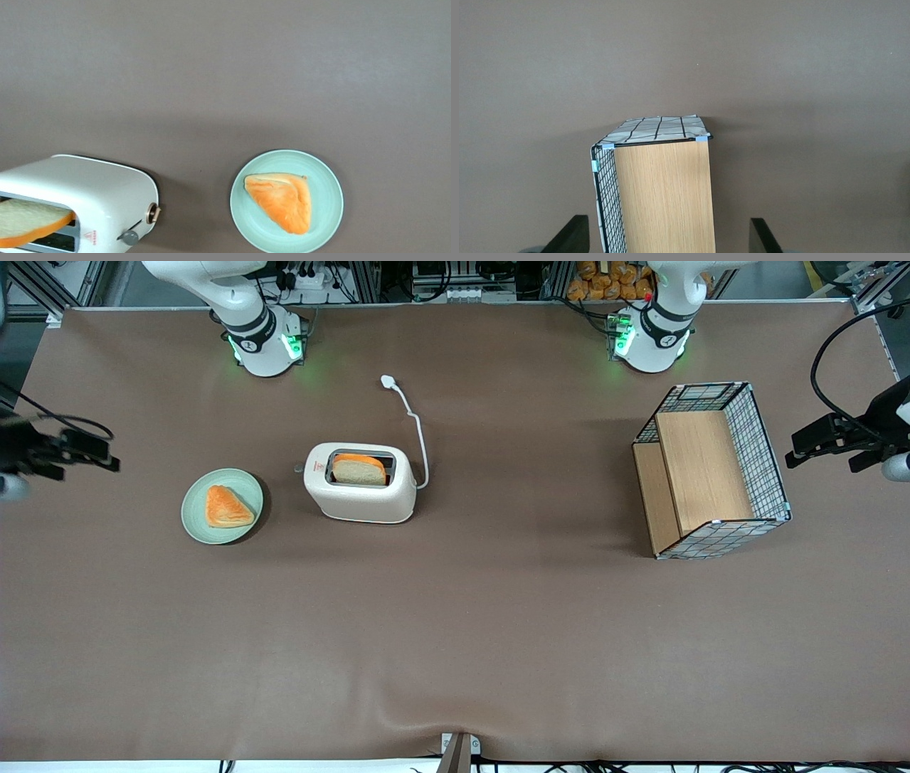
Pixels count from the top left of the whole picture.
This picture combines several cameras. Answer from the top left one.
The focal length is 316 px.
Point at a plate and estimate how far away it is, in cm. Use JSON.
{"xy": [327, 207], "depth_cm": 56.2}
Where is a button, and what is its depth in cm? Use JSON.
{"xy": [130, 237], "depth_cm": 46.9}
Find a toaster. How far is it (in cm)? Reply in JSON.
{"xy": [98, 195], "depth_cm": 46.1}
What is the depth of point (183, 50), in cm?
53.6
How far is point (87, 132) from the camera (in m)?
0.59
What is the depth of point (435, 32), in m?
0.49
